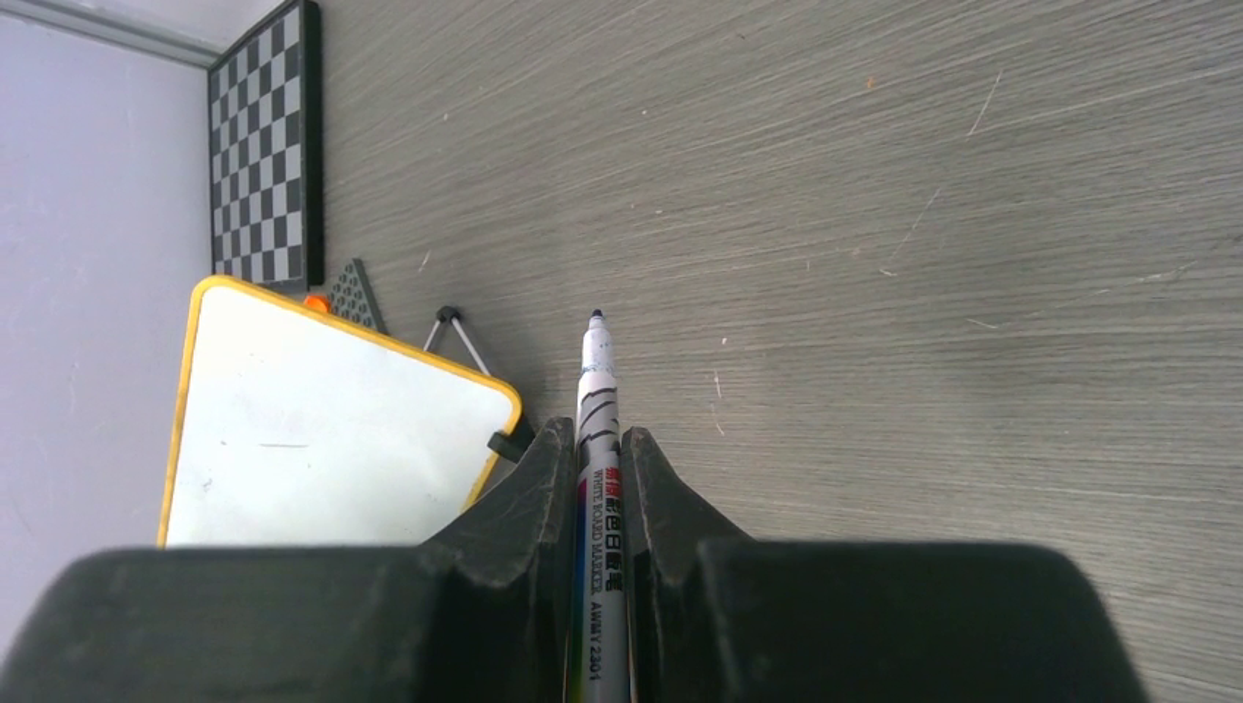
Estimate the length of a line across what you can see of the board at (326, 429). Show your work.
Actual size ~ 21.2 cm
Opposite edges: (175, 409), (495, 453)
Size in pixels = sqrt((495 - 175)**2 + (453 - 409)**2) = 323 px
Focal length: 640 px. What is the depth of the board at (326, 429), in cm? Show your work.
Distance from the camera = focal length * actual size / size in pixels = 640 * 21.2 / 323 = 42.0 cm
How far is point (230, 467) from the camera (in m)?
0.444
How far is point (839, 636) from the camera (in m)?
0.032
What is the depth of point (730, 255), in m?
0.356
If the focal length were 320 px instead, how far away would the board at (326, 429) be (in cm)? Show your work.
Distance from the camera = focal length * actual size / size in pixels = 320 * 21.2 / 323 = 21.0 cm
